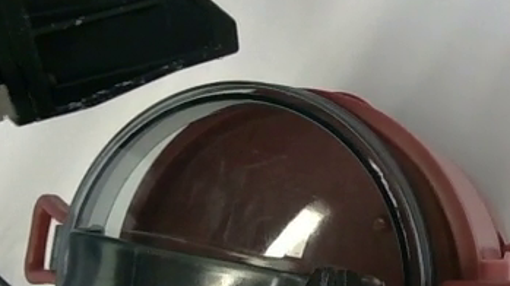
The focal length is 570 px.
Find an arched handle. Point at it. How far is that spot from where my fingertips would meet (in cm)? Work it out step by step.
Where the fingertips would meet: pixel (335, 283), depth ~ 14.9 cm
Arched handle: pixel (51, 209), depth ~ 22.8 cm
Forward = object depth - fingertip depth = 22.8 - 14.9 = 7.9 cm
Right of the fingertips ~ -11.4 cm
Down from the fingertips ~ -1.9 cm
Straight-line distance = sqrt(forward**2 + right**2 + down**2) = sqrt(7.9**2 + (-11.4)**2 + (-1.9)**2) = 14.0 cm
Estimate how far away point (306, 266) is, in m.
0.198
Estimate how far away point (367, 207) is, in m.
0.191
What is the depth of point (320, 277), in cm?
13.7
